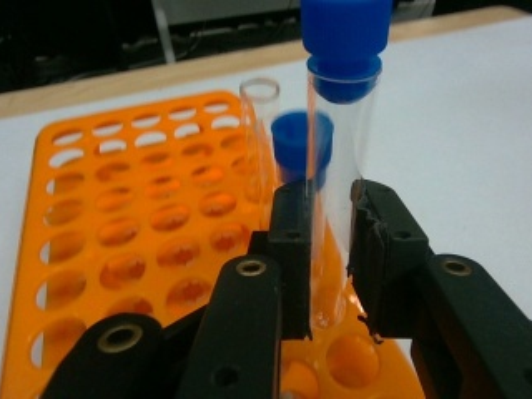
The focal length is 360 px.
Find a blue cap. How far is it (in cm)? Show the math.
Location: (344, 24)
Endpoints: (308, 51), (381, 51)
Span in the image = 381 - 308 = 73 px
Real span ≈ 1.2 cm
Depth = focal length * real span / span in the image = 360 * 1.2 / 73 = 5.9 cm
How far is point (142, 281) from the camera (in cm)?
14.1
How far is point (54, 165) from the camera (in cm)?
19.8
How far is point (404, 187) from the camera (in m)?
0.254
